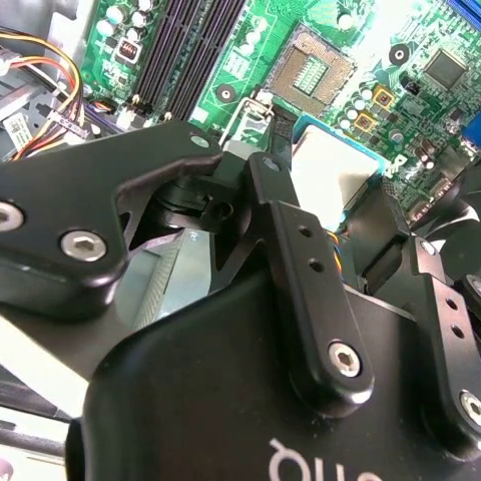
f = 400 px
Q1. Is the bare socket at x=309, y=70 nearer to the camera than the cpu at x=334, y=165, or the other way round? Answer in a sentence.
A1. Of the cpu at x=334, y=165 and the bare socket at x=309, y=70, the camera is closer to the cpu.

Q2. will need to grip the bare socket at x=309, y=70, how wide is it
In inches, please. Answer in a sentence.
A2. The true width of the bare socket at x=309, y=70 is 1.6 inches.

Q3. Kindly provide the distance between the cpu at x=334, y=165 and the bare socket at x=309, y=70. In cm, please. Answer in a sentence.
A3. A straight line from the cpu at x=334, y=165 to the bare socket at x=309, y=70 would be 11.2 centimeters long.

